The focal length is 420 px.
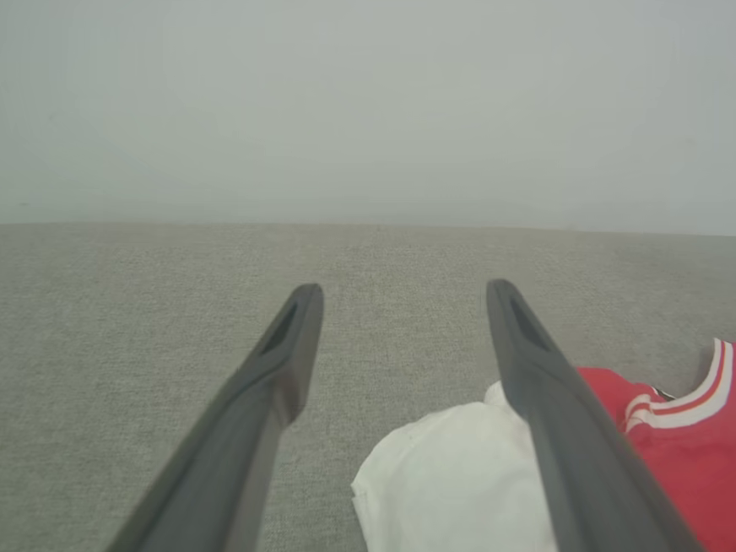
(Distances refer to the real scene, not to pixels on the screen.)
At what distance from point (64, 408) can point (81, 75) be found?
1.338ft

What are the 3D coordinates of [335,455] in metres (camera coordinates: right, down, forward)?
(-0.016, 0.090, 0.214)

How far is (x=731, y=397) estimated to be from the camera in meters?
0.222

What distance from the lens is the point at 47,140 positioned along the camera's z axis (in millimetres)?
515

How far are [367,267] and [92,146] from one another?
397mm

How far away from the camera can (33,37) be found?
0.451m

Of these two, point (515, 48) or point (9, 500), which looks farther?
point (515, 48)

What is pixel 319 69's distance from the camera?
0.483 m

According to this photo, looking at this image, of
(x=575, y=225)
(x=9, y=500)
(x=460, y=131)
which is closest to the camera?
(x=9, y=500)

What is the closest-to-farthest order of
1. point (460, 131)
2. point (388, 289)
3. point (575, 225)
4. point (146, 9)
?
point (388, 289)
point (146, 9)
point (460, 131)
point (575, 225)

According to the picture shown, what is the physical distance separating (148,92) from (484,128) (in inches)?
15.96

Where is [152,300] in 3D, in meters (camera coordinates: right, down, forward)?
(-0.150, 0.017, 0.309)

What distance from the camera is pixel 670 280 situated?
35.6cm

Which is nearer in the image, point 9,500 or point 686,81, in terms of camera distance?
point 9,500

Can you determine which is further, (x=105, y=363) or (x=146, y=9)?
(x=146, y=9)

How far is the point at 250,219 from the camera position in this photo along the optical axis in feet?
1.940

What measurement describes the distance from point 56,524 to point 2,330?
153 millimetres

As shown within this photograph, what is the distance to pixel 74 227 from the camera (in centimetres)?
41.0

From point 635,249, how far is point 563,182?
210mm

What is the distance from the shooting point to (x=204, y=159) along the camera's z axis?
54.0cm

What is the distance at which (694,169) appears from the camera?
58.5cm

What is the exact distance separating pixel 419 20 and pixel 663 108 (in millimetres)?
373

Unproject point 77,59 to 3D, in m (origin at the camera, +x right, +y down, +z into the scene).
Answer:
(-0.313, -0.234, 0.466)
